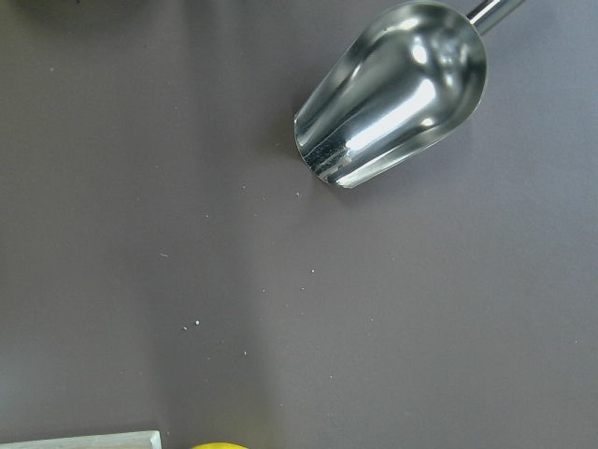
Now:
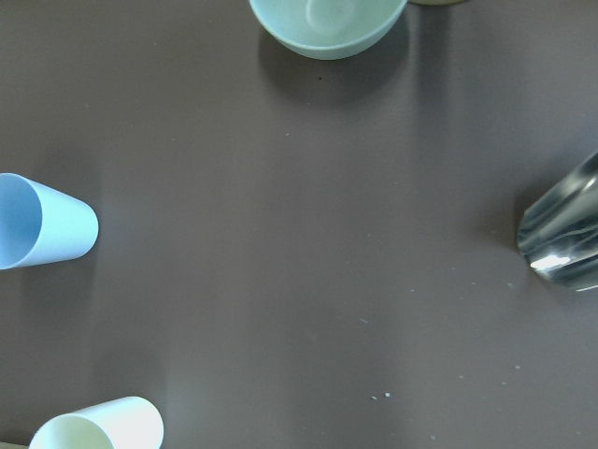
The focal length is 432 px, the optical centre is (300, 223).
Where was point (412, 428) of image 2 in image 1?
[225, 348]
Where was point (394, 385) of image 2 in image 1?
[202, 311]
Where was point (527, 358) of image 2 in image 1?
[321, 261]
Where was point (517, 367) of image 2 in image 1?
[313, 270]
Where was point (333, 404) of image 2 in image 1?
[145, 342]
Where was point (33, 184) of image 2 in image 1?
out of view
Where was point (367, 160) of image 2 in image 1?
[142, 86]
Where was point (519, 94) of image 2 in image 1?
out of view
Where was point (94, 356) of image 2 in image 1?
out of view
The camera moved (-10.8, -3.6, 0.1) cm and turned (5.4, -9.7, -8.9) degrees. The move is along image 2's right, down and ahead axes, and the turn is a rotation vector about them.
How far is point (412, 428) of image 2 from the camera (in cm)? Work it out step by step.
Same point in image 1: (225, 348)
Lens distortion: small
Corrected for the turn = (225, 348) rotated by (-5.4, 9.7, 8.9) degrees = (276, 383)
Shift in x = 276 - 412 = -136 px
Pixels from centre = 276 - 300 = -24 px
Depth = (focal length × move right - pixels from centre × move ahead) / shift = (432 × (-10.8) - (-24) × 0.1) / (-136) = (-4665.6 - (-2.4)) / (-136) = -4663.2 / (-136) = 34.3 cm
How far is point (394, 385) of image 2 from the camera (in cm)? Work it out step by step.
Same point in image 1: (202, 311)
Lens distortion: small
Corrected for the turn = (202, 311) rotated by (-5.4, 9.7, 8.9) degrees = (260, 341)
Shift in x = 260 - 394 = -134 px
Pixels from centre = 260 - 300 = -40 px
Depth = (focal length × move right - pixels from centre × move ahead) / shift = (432 × (-10.8) - (-40) × 0.1) / (-134) = (-4665.6 - (-4)) / (-134) = -4661.6 / (-134) = 34.8 cm
